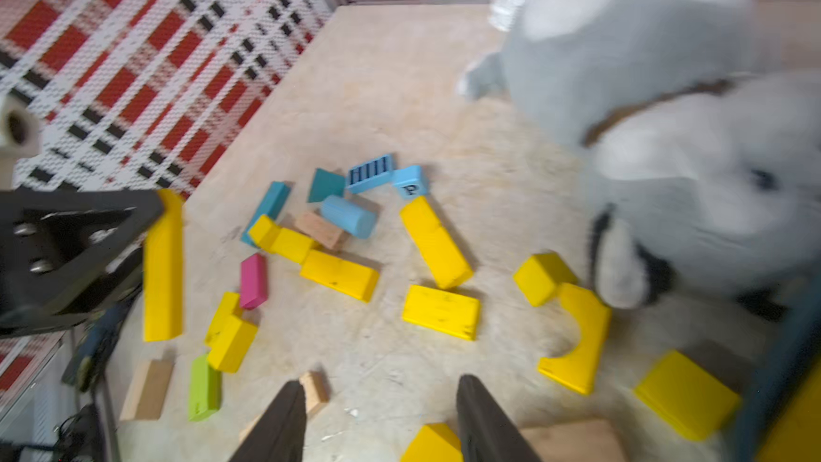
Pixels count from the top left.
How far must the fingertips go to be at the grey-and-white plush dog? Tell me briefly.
The grey-and-white plush dog is located 22.5 cm from the end effector's fingertips.
